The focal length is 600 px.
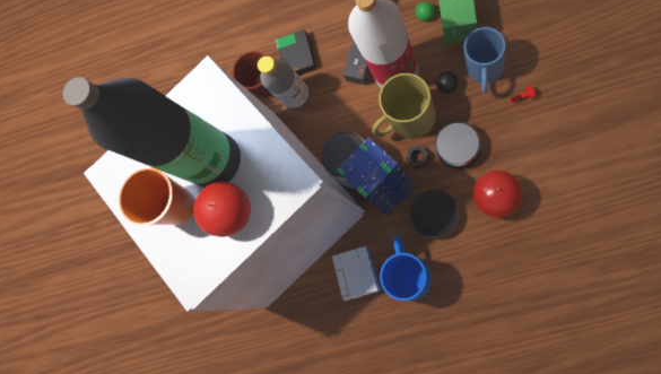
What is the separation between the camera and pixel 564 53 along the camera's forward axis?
43.16 inches

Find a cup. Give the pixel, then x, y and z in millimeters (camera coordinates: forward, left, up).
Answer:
(153, 198), at (898, 260, -16)

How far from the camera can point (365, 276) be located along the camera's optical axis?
109.1cm

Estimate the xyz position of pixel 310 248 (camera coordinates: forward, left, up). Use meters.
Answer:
(1.058, 0.035, -0.106)

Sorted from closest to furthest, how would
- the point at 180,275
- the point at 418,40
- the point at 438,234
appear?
the point at 180,275 < the point at 438,234 < the point at 418,40

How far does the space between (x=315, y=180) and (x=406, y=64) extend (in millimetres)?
328

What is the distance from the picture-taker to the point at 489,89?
112.1cm

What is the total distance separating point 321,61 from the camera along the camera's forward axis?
1224 millimetres

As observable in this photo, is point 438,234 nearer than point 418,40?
Yes

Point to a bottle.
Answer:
[154,130]

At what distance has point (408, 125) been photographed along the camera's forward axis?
1060 millimetres

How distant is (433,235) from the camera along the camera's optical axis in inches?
42.56

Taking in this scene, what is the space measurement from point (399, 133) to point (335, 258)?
0.27 metres

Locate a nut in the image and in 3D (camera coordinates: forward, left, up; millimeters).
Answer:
(422,162), at (1110, -172, 47)

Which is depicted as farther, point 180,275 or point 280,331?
point 280,331

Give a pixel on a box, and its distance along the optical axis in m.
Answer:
(356, 274), 1.096 m

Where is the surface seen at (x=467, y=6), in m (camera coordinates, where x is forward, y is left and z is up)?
(1.083, -0.254, 0.336)

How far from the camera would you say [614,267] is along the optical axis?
1.01 m

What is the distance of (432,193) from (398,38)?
299mm

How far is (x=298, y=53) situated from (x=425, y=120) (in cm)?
31.4

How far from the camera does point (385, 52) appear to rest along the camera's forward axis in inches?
38.41
